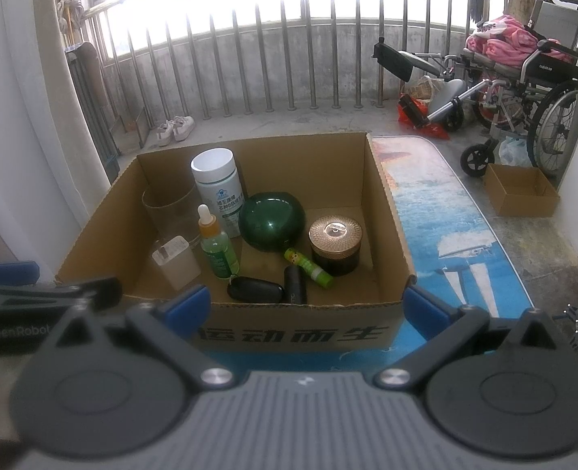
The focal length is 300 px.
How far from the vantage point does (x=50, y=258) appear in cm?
100.8

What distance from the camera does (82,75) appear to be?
3.803 ft

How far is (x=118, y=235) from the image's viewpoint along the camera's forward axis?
1.095 ft

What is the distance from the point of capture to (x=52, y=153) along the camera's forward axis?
2.877 feet

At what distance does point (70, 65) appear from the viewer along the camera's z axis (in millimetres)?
1053

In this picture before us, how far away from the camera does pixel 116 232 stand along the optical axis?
0.329 metres

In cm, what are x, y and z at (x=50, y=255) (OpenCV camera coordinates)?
(-103.5, 9.9, 100.7)

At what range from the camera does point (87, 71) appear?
118.4 cm

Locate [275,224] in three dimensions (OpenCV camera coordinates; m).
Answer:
(-0.016, -0.013, 0.376)

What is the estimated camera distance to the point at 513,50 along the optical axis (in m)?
1.156

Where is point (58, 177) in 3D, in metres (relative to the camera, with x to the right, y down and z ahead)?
(-0.940, -0.219, 0.950)

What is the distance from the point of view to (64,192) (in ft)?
3.272
